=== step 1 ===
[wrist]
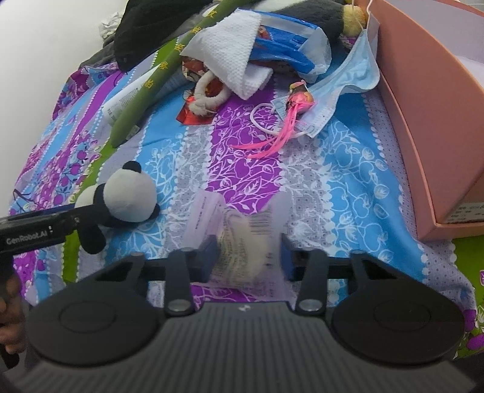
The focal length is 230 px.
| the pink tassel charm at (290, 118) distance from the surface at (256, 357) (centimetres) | 19.9 |
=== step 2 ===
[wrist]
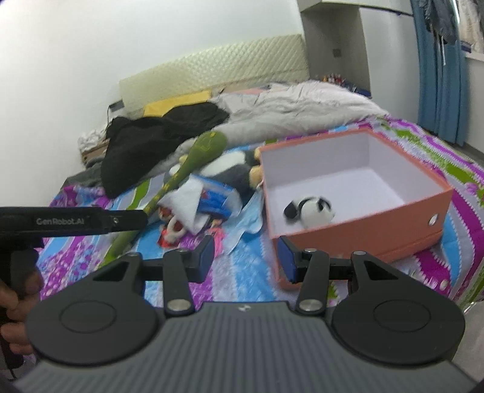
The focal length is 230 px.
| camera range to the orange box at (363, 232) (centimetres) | 27.0 |
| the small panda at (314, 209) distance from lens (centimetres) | 38.7 |
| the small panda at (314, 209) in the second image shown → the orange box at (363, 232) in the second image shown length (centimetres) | 12.5 |
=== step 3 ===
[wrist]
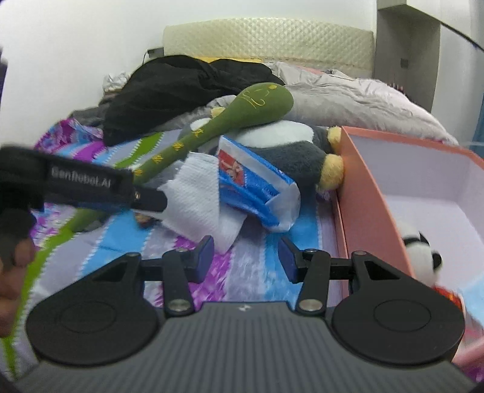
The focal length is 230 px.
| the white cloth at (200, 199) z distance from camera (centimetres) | 26.4 |
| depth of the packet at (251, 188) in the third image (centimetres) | 28.7 |
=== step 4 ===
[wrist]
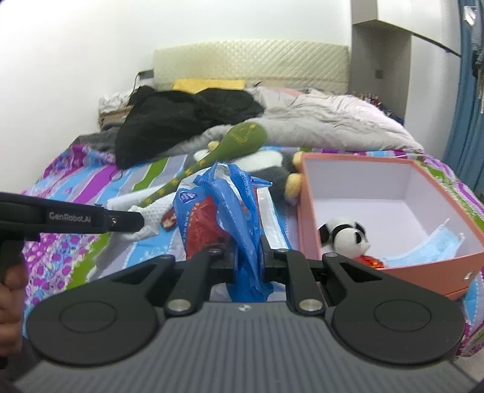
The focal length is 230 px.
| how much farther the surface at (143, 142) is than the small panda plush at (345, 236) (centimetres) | 35.5 |
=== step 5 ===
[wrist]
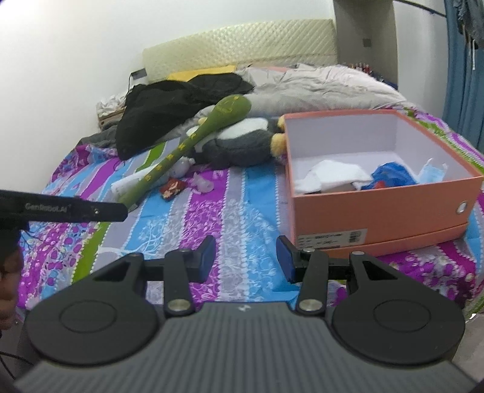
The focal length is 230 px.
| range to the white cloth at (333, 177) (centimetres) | 33.8 |
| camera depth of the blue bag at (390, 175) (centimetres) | 31.6 |
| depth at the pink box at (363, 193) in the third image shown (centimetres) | 19.9 |
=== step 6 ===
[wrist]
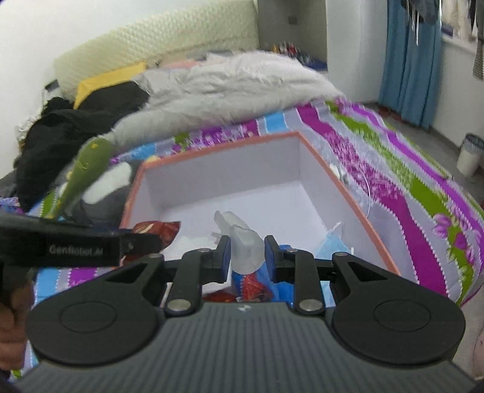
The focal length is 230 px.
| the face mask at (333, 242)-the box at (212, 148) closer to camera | face mask |
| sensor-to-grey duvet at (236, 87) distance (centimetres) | 79.9 |
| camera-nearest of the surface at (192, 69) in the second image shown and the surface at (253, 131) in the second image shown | surface at (253, 131) in the second image shown |
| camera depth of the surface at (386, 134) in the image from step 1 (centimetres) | 19.0 |
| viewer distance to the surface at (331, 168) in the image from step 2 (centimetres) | 58.6 |
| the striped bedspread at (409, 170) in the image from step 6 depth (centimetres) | 45.0 |
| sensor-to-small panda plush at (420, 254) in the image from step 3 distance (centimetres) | 16.7 |
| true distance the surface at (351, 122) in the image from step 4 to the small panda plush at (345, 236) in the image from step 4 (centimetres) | 75.2 |
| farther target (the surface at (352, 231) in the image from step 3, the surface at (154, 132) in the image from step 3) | surface at (154, 132) in the image from step 3 |
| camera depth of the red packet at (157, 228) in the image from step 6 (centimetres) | 19.5 |
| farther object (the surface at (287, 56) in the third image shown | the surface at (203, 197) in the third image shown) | surface at (287, 56) in the third image shown |
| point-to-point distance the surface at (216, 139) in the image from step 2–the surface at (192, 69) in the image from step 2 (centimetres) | 160.7 |
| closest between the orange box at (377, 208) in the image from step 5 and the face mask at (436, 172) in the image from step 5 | orange box |
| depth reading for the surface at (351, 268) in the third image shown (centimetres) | 8.1 |
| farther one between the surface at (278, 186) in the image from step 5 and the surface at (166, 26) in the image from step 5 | surface at (166, 26) in the image from step 5 |
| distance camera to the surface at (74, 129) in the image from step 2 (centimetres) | 157.3 |
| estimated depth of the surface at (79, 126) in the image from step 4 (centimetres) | 144.2 |
